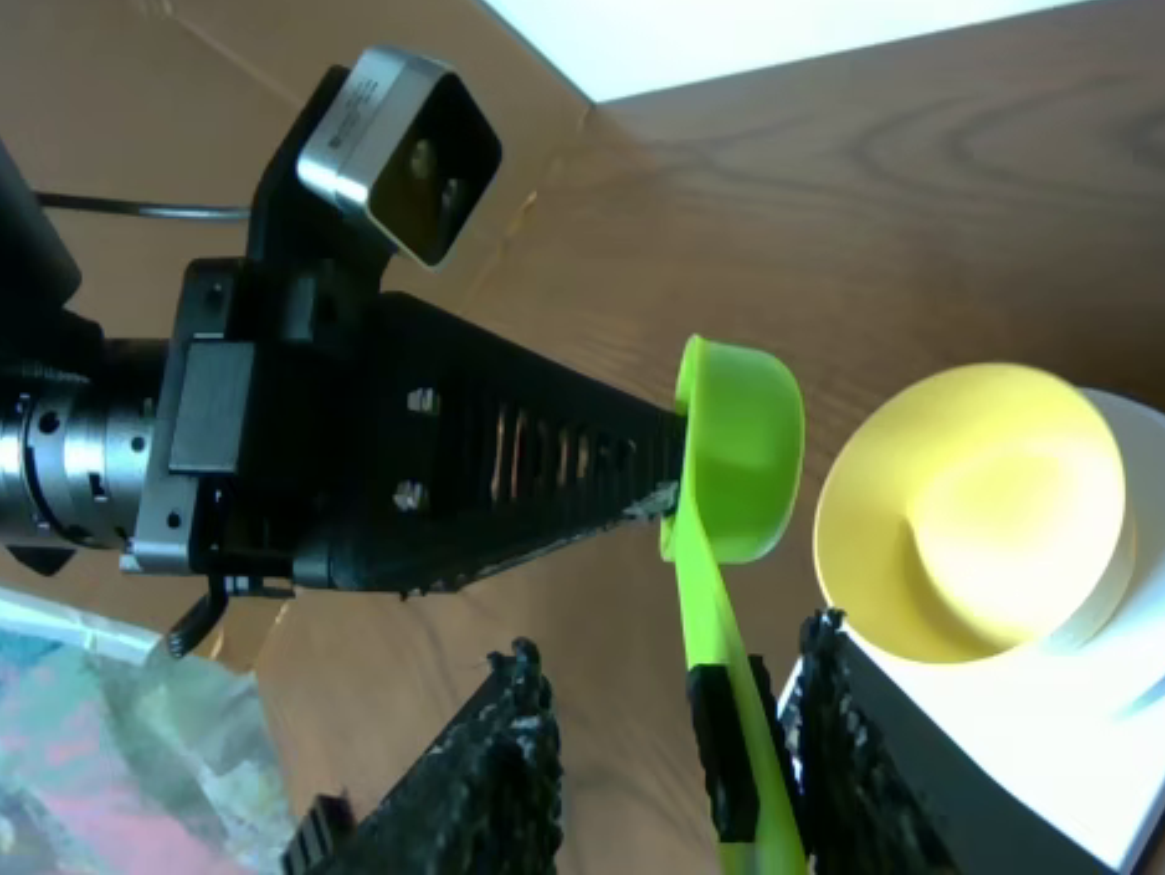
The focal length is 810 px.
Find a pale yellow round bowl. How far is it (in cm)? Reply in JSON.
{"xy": [972, 528], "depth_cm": 33.0}
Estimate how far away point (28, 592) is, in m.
0.848
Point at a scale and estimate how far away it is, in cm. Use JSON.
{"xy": [1079, 724], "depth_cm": 28.3}
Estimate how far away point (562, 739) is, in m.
0.511
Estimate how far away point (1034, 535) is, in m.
0.310
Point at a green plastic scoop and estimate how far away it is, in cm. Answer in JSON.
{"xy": [741, 403], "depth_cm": 15.5}
